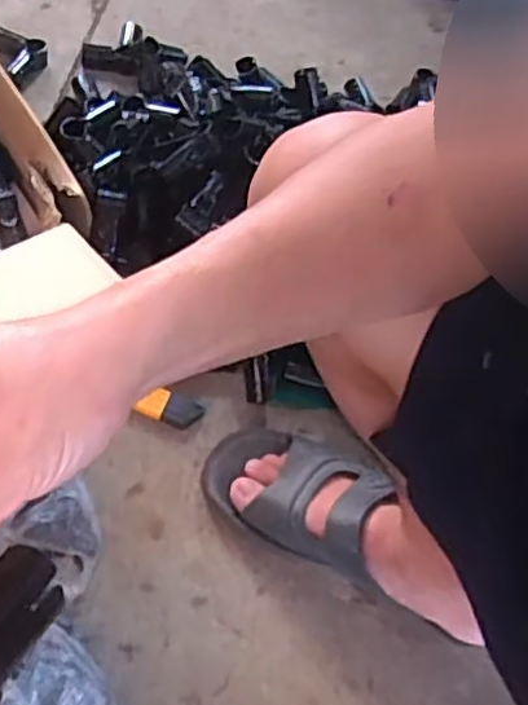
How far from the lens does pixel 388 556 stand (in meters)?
0.723

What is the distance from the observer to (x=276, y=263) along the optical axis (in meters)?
0.345

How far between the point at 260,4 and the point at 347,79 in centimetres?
21.2

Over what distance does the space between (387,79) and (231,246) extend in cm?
86.4

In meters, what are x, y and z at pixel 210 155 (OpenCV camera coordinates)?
(-0.057, -0.213, 0.816)

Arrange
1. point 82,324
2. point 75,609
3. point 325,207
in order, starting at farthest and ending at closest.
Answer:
point 75,609, point 325,207, point 82,324

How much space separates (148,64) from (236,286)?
2.519ft

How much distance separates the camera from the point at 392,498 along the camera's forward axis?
0.759 metres

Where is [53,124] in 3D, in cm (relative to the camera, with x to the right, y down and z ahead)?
(-25.2, -27.5, 89.2)

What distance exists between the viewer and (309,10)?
1.168 metres

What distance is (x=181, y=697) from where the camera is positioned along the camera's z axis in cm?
71.7

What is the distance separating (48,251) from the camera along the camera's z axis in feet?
2.389

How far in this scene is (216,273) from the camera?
33.3cm

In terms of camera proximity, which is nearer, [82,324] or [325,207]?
[82,324]

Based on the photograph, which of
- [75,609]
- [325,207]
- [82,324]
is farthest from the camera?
[75,609]

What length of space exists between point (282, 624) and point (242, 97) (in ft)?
1.754

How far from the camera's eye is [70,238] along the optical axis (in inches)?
29.04

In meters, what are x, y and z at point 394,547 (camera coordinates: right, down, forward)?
(0.105, 0.153, 0.720)

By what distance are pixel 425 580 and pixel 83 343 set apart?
47.7 cm

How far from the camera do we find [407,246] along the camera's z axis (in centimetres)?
37.3

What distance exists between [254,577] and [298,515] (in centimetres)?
7.0
